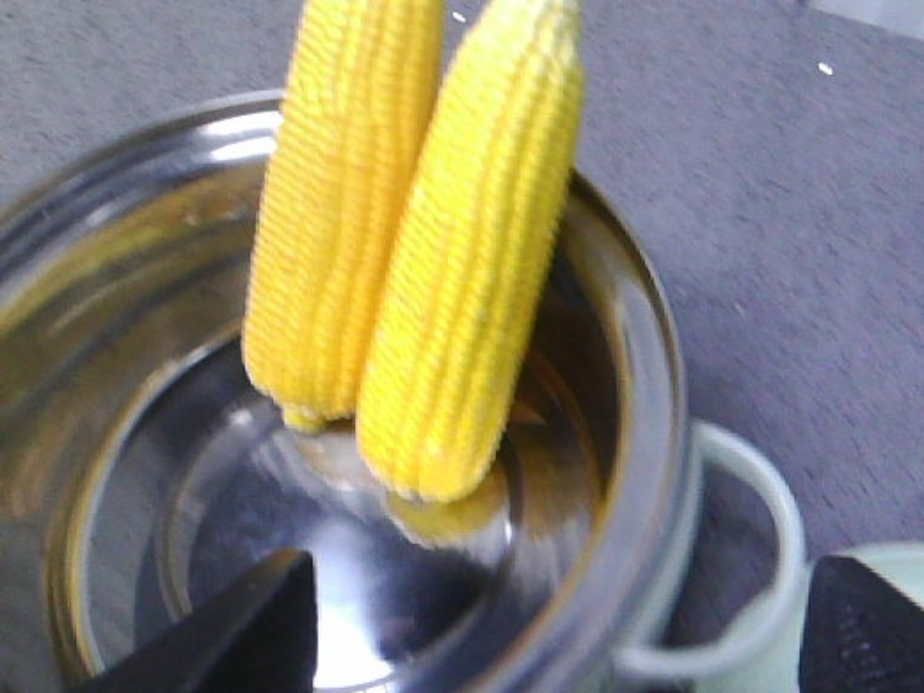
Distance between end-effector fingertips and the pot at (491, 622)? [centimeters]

19.1 centimeters

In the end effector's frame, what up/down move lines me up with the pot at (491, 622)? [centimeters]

down 11.0 centimeters

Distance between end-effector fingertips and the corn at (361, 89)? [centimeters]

19.5 centimeters

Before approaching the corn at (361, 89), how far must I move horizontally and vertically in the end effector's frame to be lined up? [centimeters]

left 5.9 centimeters / up 6.2 centimeters

